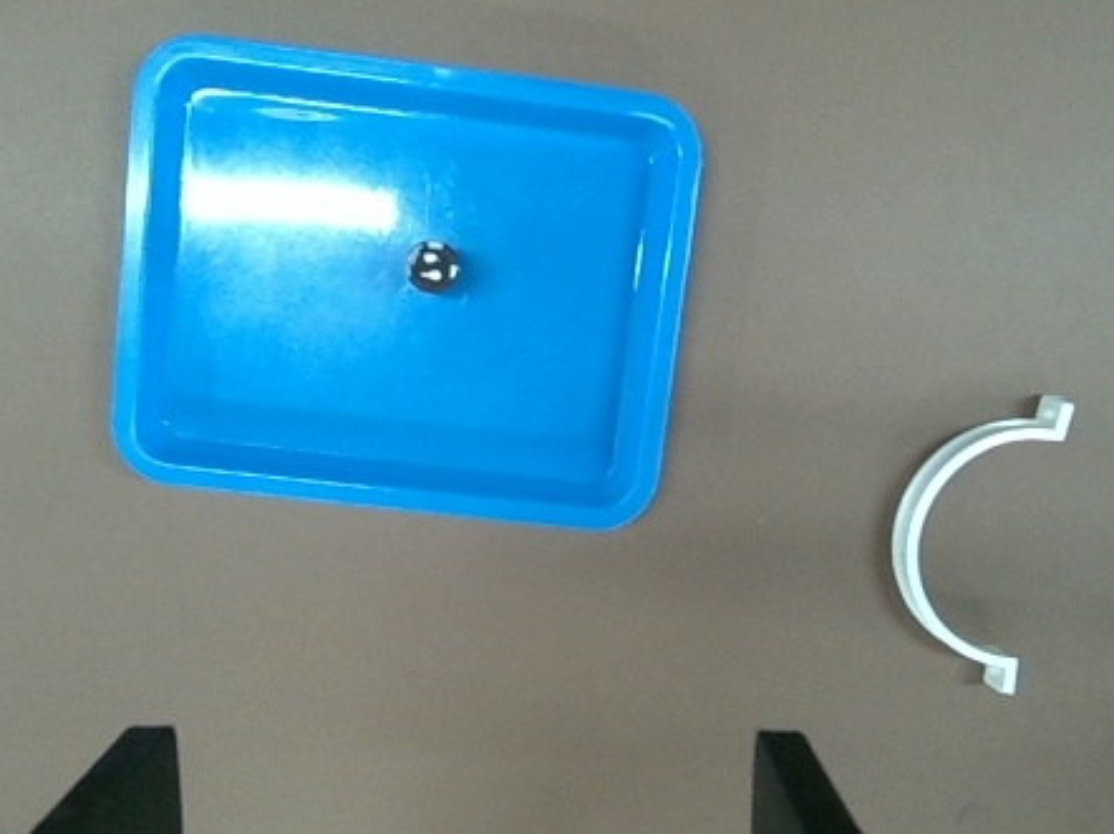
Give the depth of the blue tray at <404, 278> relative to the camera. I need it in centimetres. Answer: 61 cm
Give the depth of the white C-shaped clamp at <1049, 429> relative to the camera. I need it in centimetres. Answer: 62 cm
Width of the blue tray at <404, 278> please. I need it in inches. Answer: 13 in
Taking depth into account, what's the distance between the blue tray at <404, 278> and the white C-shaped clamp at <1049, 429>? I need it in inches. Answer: 17 in
